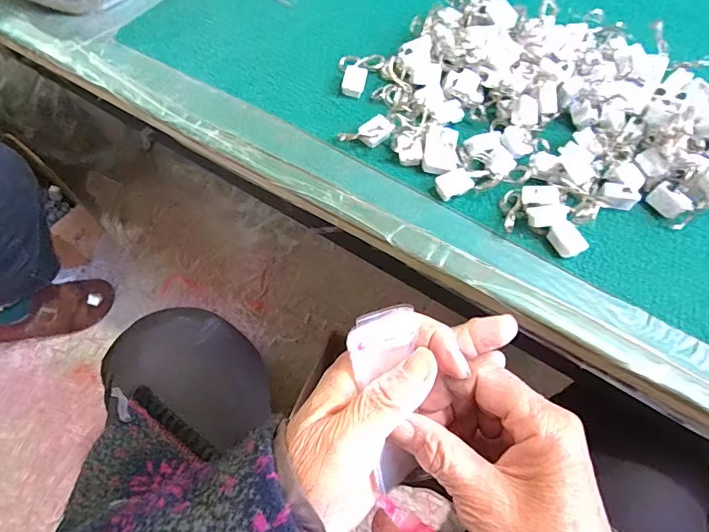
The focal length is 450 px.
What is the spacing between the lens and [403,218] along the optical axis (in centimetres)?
37.3

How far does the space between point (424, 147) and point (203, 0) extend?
12.56 inches

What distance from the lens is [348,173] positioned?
393 mm

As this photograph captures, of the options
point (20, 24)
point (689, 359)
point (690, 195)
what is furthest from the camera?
point (20, 24)

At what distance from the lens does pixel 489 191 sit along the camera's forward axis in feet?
1.26

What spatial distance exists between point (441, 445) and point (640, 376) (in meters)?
0.19

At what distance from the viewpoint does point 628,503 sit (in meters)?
0.36

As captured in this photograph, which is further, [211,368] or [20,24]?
[20,24]

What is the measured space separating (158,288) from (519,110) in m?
0.82

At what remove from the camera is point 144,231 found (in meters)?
1.01

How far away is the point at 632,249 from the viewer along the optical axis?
0.36 meters

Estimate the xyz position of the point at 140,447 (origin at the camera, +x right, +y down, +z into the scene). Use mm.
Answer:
(-167, 141, 355)

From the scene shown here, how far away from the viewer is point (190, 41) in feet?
1.54

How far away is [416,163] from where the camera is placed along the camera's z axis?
0.39 metres

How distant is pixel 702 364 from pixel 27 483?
99.2 cm

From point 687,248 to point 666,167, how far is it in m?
0.07

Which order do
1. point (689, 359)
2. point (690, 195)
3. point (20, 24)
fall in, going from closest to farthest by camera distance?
1. point (689, 359)
2. point (690, 195)
3. point (20, 24)

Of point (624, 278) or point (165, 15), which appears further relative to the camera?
point (165, 15)

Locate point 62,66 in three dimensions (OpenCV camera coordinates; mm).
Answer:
(-290, -198, 451)

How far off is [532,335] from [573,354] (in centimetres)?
3.1

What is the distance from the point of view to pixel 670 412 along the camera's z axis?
32.8cm

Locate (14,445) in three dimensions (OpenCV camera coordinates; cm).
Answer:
(-60.9, 32.1, 81.3)

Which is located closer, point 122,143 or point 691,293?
point 691,293
